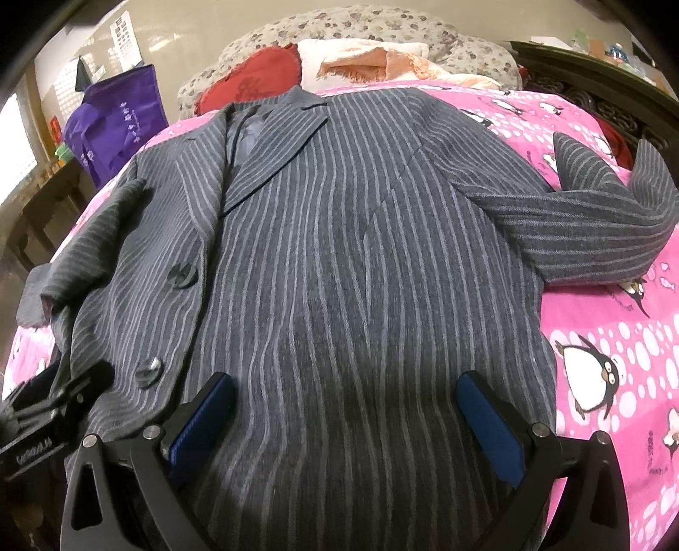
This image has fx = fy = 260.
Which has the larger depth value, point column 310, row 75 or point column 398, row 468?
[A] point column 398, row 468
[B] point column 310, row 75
[B]
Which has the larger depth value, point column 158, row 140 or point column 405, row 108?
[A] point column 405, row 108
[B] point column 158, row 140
[B]
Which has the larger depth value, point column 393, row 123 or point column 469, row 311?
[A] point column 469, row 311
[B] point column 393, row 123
[B]
